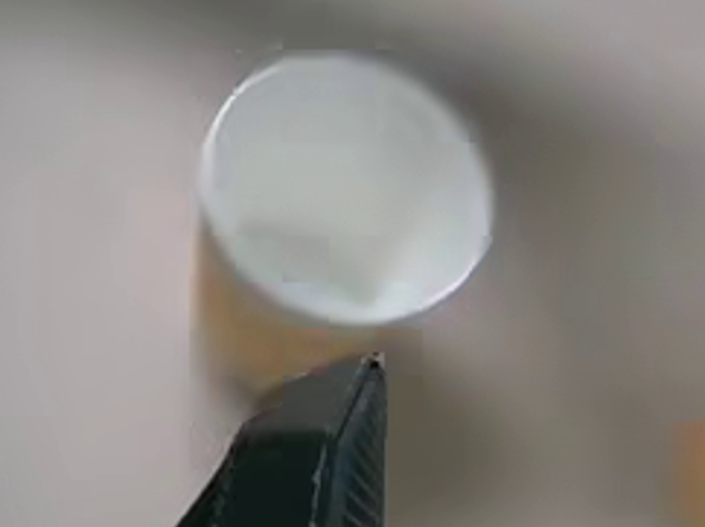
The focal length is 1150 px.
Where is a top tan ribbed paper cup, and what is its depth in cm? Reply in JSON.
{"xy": [342, 181], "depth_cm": 32.9}
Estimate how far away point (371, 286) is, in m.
0.344
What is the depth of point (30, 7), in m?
0.357
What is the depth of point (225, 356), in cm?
33.0
